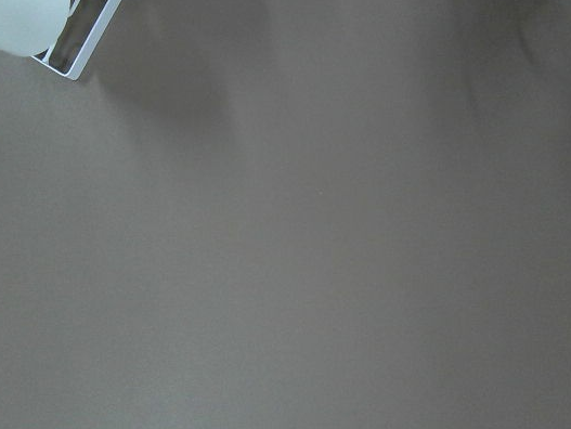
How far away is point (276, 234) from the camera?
40.1 centimetres

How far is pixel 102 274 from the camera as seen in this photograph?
0.42 m

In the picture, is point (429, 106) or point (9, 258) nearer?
point (429, 106)

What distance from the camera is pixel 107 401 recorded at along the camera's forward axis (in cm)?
42.3

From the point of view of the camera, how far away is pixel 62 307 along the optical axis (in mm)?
428

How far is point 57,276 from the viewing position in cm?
42.8

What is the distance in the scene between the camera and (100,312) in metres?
0.42

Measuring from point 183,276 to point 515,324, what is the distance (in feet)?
0.85

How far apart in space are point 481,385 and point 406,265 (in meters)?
0.10

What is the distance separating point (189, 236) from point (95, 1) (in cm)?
21.1

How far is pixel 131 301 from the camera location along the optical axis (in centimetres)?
41.9

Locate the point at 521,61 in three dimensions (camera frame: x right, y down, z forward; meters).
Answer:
(0.175, -0.113, 0.372)

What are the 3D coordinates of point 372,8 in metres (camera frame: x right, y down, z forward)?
(0.067, -0.159, 0.387)

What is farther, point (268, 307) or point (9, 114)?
point (9, 114)

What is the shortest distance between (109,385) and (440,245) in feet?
0.96

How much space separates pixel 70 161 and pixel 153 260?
110 millimetres

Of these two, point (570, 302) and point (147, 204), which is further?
point (147, 204)

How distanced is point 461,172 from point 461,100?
0.179 ft

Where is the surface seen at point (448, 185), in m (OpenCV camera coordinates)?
(0.123, -0.022, 0.382)

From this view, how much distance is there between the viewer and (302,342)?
1.311 ft

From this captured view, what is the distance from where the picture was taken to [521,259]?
37.5 centimetres
